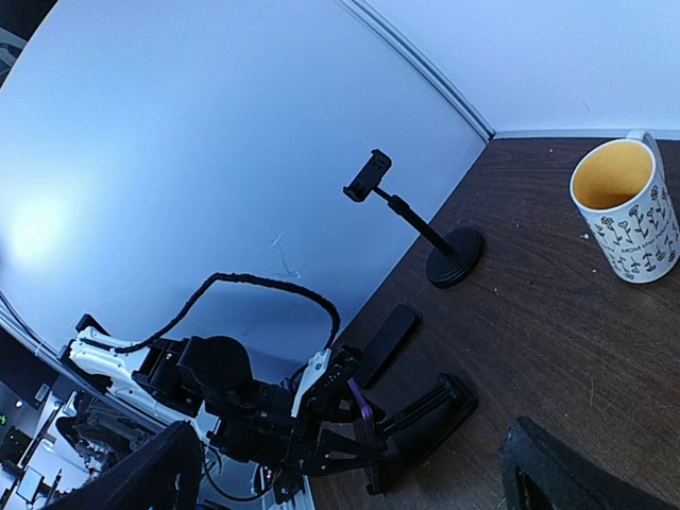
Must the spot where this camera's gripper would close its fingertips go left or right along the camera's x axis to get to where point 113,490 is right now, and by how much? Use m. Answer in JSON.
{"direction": "left", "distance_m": 0.051}

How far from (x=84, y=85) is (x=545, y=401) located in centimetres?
88.3

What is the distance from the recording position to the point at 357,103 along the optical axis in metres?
0.68

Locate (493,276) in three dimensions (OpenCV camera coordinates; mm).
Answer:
(207, 34, 474)

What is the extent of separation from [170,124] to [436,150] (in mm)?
545

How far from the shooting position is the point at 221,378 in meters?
0.30

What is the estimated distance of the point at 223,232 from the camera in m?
0.67

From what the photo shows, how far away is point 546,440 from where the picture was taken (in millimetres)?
71

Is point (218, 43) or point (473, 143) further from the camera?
point (473, 143)

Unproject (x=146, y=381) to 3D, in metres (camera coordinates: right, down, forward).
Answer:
(-0.227, 0.148, 0.351)

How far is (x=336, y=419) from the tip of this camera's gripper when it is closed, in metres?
0.34

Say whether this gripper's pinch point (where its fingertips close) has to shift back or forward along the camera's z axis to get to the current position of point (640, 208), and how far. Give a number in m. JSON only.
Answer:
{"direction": "forward", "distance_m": 0.125}

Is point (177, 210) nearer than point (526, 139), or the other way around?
point (526, 139)

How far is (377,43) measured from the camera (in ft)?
2.15

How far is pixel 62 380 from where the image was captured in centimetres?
68.2

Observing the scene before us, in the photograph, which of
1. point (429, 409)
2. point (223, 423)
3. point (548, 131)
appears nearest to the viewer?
point (429, 409)

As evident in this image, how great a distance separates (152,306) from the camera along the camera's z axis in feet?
2.19

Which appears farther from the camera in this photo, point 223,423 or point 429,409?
point 223,423

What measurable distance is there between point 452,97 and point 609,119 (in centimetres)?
35.7

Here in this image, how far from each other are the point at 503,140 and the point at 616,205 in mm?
419

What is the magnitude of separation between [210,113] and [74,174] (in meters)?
0.31

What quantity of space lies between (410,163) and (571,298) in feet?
1.54

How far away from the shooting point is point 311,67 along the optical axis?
0.64m

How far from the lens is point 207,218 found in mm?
660

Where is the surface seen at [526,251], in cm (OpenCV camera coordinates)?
(24.6, -0.1, 44.8)

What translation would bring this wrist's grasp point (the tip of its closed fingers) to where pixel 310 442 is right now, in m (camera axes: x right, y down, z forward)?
(-0.037, 0.139, 0.240)

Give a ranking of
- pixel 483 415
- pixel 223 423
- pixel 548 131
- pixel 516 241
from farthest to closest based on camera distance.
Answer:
pixel 548 131 → pixel 223 423 → pixel 516 241 → pixel 483 415
